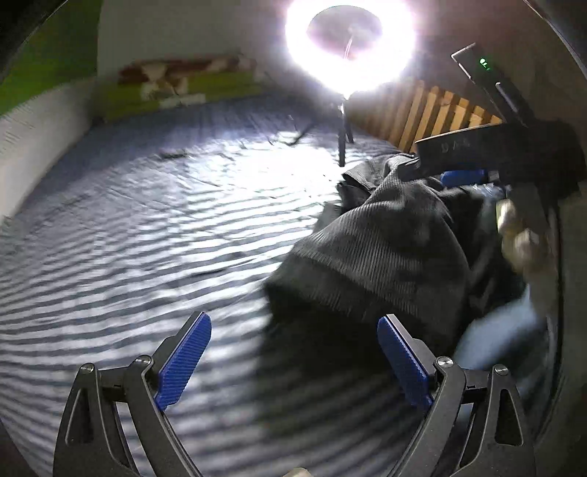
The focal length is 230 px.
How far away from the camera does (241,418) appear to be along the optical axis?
0.160 m

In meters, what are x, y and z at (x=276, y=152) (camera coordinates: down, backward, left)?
(-0.221, -0.486, 0.042)

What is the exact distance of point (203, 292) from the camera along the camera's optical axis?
0.242m

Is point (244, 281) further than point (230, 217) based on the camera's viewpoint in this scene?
No

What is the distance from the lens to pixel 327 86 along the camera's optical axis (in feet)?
1.407

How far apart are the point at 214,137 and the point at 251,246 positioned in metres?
0.428

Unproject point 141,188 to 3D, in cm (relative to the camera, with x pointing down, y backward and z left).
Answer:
(-11.9, -36.1, 30.3)

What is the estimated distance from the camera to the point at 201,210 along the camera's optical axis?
33.1 centimetres

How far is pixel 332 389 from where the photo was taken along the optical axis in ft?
0.616

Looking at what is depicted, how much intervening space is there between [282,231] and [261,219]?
39 millimetres

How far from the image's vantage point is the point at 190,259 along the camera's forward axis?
0.270 metres

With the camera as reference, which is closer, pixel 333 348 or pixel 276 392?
pixel 276 392

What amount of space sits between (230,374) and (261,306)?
8.2 centimetres

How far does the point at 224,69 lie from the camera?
0.810 m

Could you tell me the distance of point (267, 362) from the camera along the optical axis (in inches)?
7.92

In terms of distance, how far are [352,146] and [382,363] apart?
55.0 centimetres

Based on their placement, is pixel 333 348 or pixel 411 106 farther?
pixel 411 106

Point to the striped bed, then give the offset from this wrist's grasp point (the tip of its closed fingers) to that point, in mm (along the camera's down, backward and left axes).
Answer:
(109, 228), offset (-71, -157, 313)
